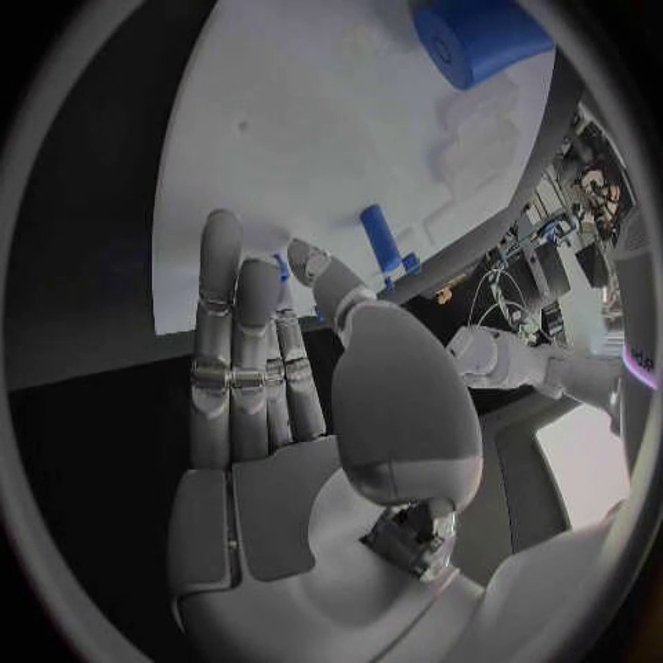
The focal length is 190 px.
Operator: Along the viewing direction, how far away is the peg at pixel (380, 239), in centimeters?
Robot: Approx. 11.8 cm.
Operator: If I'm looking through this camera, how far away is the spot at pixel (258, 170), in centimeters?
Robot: Approx. 7.6 cm.
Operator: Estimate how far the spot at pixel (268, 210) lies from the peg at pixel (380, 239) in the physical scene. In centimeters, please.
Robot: Approx. 7.5 cm.
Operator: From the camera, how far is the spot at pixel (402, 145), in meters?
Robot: Approx. 0.089 m.
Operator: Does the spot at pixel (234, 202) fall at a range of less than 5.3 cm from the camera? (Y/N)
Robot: N.
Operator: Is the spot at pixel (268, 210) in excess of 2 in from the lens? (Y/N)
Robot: Y.
